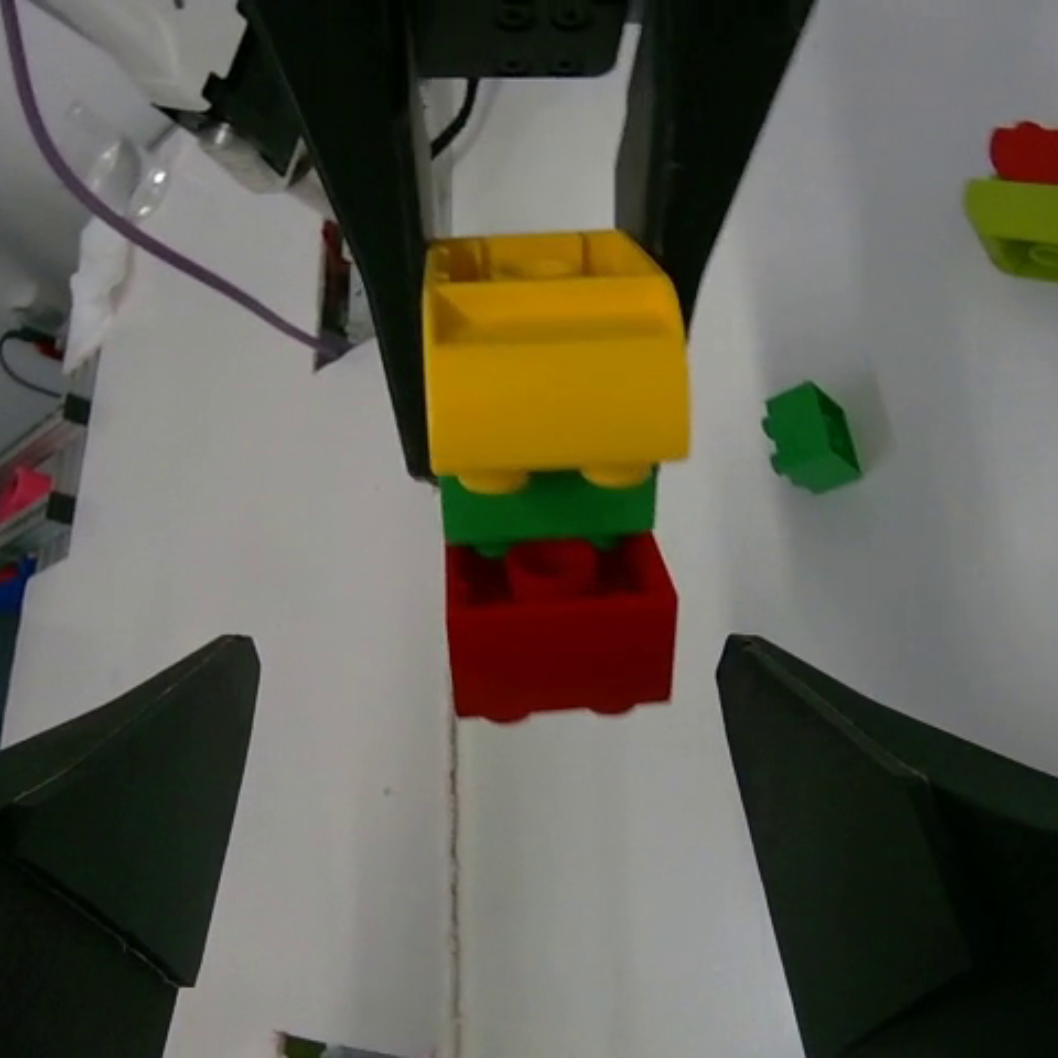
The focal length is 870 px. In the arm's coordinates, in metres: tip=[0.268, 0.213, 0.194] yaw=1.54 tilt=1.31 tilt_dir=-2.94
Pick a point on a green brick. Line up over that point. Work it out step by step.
Green brick: pixel (560, 505)
Where the gripper would land: (891, 764)
Error right in the image ~ 0.035 m (measured parallel to the ground, though from here the point appears left of the landing spot)
Error up in the image ~ 0.012 m
Image right, in the arm's axes = (cos(yaw), sin(yaw)) = (cos(1.54), sin(1.54)) = (0.031, 1.000)
Image up, in the arm's axes = (-sin(yaw), cos(yaw)) = (-1.000, 0.031)
Move = error right * image right + error up * image up = 0.035 * (0.031, 1.000) + 0.012 * (-1.000, 0.031) = (-0.011, 0.035) m
Goal = tip + move = (0.268, 0.213) + (-0.011, 0.035) = (0.257, 0.248) m
Length of the move = sqrt((-0.011)**2 + 0.035**2) = 0.037 m
Lined up already (within 0.02 m)? 0.037 >= 0.02, so no
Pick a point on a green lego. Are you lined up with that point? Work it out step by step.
Green lego: pixel (1050, 232)
Where the gripper would land: (891, 764)
Error right in the image ~ 0.087 m
Error up in the image ~ 0.157 m
Image right, in the arm's axes = (cos(yaw), sin(yaw)) = (cos(1.54), sin(1.54)) = (0.031, 1.000)
Image up, in the arm's axes = (-sin(yaw), cos(yaw)) = (-1.000, 0.031)
Move = error right * image right + error up * image up = 0.087 * (0.031, 1.000) + 0.157 * (-1.000, 0.031) = (-0.154, 0.092) m
Goal = tip + move = (0.268, 0.213) + (-0.154, 0.092) = (0.114, 0.305) m
Length of the move = sqrt((-0.154)**2 + 0.092**2) = 0.179 m
Lined up (within 0.02 m)? 0.179 >= 0.02, so no
